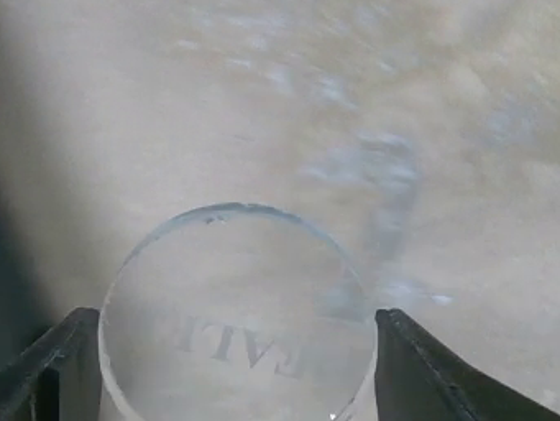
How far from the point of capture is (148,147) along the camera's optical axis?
21.1 cm

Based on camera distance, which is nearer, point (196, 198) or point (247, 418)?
point (247, 418)

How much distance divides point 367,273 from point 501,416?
118mm

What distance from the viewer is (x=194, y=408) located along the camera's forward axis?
0.149 meters

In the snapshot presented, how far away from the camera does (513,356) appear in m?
0.203

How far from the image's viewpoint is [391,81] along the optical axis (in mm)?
199

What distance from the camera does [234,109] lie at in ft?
0.677

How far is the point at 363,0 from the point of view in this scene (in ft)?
0.649

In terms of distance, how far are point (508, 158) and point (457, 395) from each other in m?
0.115

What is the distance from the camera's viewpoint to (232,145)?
208 millimetres

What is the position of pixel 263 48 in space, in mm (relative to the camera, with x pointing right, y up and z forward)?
(-5, 45, 203)

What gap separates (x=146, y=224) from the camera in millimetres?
214

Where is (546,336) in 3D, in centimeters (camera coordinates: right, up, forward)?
(7.4, -3.5, 20.1)

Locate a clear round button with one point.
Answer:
[237,331]

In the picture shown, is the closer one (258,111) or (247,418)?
(247,418)

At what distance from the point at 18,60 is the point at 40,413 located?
0.147 m

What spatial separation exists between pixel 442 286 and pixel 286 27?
0.279ft
